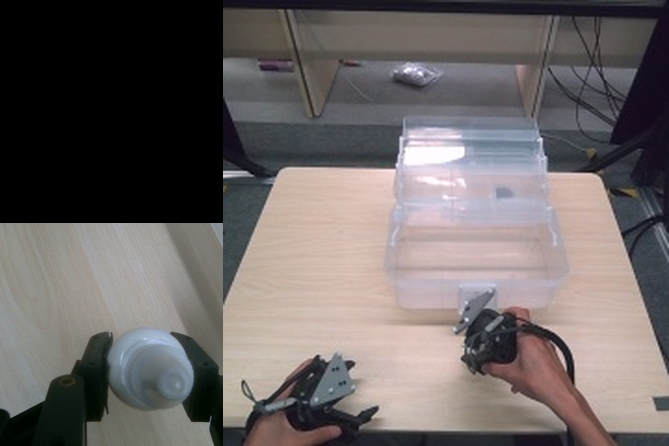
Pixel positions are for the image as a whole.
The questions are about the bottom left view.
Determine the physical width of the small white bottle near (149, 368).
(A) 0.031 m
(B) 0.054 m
A
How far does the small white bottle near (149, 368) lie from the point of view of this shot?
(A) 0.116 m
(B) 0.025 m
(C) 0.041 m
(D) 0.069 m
D
